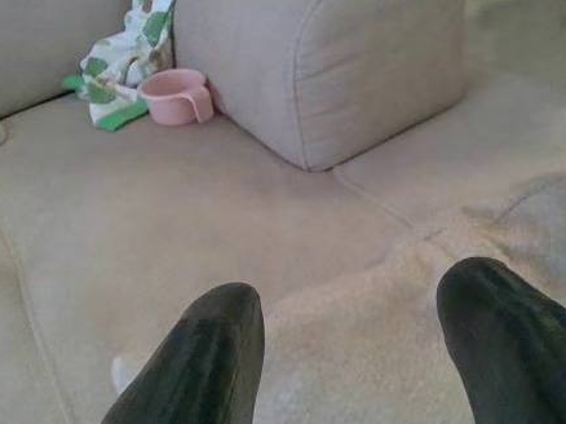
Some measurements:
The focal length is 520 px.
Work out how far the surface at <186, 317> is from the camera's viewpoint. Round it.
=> 8 cm.
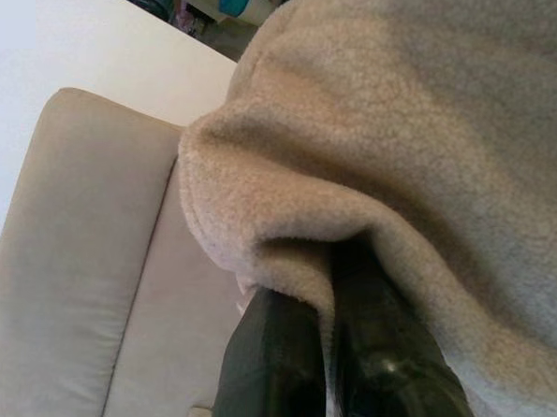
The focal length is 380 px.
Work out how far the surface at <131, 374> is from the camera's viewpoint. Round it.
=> 64 cm.
